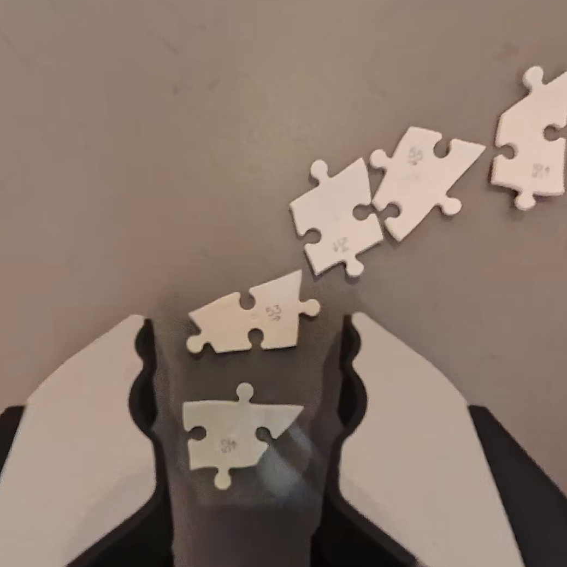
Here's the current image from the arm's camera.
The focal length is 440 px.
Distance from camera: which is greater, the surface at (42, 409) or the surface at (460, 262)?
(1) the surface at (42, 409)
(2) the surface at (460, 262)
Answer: (2)
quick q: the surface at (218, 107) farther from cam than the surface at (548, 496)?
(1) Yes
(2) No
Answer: (1)
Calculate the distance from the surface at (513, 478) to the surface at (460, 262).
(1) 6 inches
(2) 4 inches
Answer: (2)
